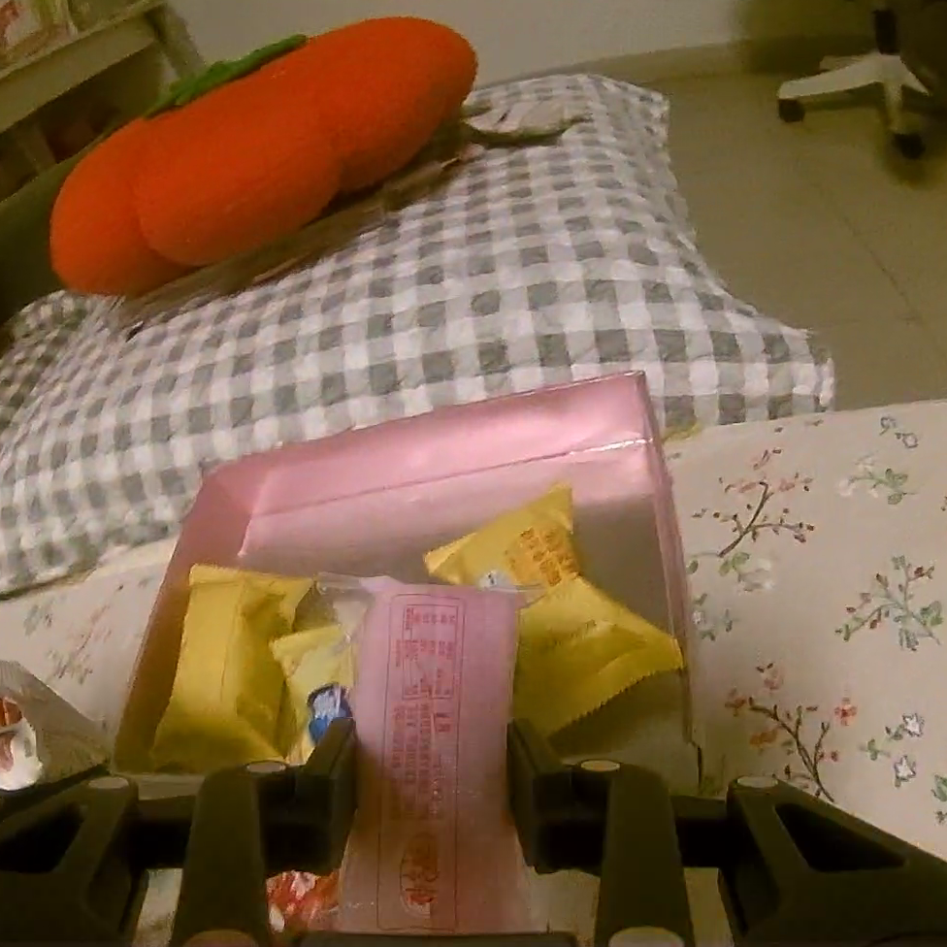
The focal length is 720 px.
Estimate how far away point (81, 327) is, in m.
0.657
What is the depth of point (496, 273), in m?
0.378
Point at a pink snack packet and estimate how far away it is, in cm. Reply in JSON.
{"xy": [435, 862], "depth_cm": 12.0}
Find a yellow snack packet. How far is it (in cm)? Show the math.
Pixel: (585, 647)
Edges: (550, 589), (608, 701)
Apparent size = √((608 − 550)² + (701 − 589)²) = 126 px
Real size ≈ 4.6 cm
Depth = focal length × real size / apparent size = 720 × 4.6 / 126 = 26.3 cm
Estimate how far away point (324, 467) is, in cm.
39.8
